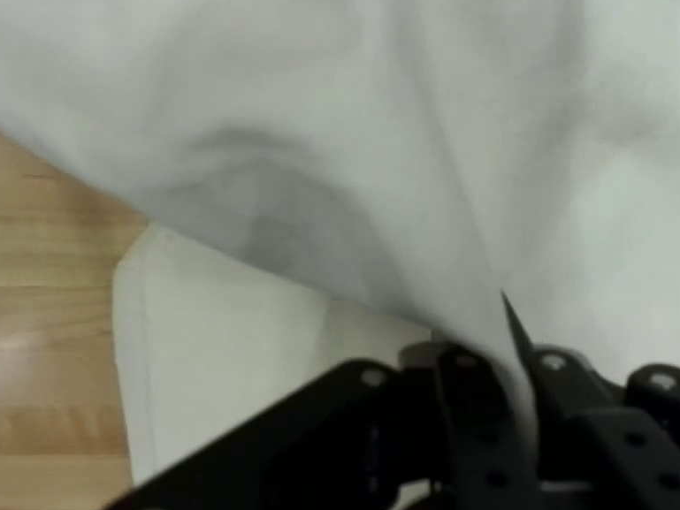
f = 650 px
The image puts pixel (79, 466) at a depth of 26.7cm.
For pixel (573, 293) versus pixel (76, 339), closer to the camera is pixel (573, 293).
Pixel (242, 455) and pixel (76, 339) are 16.4cm apart.
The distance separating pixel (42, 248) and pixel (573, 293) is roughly 17.7cm.
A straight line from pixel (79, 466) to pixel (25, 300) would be 7.9cm long.
